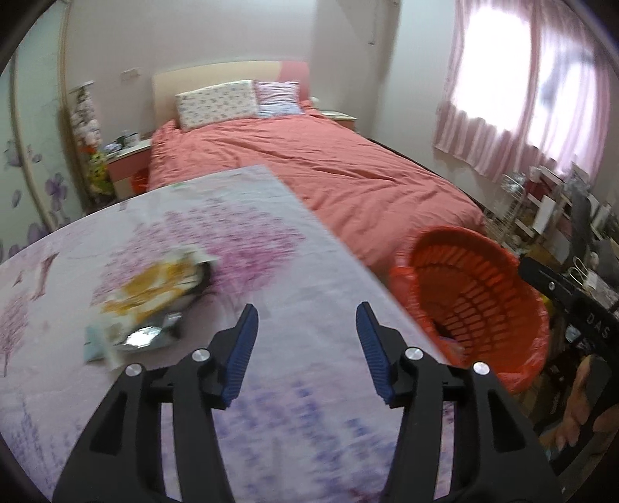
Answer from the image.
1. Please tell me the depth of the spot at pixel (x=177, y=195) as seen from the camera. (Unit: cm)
32.8 centimetres
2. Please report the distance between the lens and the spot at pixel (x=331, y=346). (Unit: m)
0.177 metres
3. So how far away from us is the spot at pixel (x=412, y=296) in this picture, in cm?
22.5 centimetres
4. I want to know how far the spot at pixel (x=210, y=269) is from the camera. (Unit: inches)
7.6 inches
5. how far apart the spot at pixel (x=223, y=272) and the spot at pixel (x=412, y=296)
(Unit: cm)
19.2 centimetres
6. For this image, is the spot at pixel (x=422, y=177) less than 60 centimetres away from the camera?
no
